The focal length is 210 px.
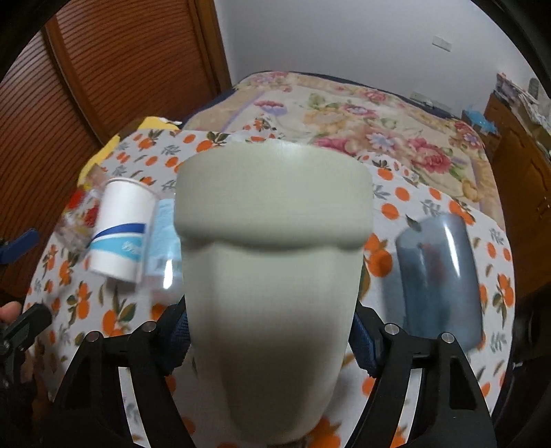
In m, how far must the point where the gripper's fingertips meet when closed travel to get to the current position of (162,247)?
0.078

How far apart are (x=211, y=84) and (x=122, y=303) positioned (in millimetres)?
1226

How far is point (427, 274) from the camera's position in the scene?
0.363ft

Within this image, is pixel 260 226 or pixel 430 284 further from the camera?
pixel 430 284

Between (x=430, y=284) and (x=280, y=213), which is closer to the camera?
(x=280, y=213)

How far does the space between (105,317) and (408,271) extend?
0.282 m

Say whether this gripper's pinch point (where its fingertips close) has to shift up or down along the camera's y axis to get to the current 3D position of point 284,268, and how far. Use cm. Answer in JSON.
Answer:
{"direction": "up", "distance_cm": 2.5}

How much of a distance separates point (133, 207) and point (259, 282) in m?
0.159

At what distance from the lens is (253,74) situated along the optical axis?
1.038 metres

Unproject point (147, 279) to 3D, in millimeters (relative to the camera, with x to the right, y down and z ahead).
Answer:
(-83, 35, 124)

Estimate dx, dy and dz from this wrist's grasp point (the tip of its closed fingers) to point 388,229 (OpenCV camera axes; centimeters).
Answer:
(11.3, -3.6, 5.3)

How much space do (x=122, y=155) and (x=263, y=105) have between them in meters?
0.654

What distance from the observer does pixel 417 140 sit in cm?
65.5

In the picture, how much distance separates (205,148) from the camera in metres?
0.264

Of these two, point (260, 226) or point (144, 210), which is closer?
point (260, 226)

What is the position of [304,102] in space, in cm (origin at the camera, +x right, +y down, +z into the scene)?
(15.5, -55.6, 81.0)

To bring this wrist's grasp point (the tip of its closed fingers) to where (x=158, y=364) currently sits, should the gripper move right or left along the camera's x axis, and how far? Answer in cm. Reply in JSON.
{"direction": "left", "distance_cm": 4.1}

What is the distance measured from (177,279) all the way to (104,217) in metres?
0.099

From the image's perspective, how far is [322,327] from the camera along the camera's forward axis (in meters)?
0.061

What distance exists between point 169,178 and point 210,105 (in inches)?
30.94

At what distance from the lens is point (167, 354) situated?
0.204 ft

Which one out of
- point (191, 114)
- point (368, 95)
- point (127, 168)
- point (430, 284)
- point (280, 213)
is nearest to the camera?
point (280, 213)

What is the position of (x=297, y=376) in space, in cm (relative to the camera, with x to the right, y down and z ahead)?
(1.0, 5.3, 6.2)

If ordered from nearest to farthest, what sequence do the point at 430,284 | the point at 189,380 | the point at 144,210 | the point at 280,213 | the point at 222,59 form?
1. the point at 280,213
2. the point at 430,284
3. the point at 189,380
4. the point at 144,210
5. the point at 222,59

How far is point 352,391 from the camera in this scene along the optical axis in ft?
0.382

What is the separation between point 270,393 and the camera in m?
0.062

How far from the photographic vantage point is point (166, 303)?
6.48 inches
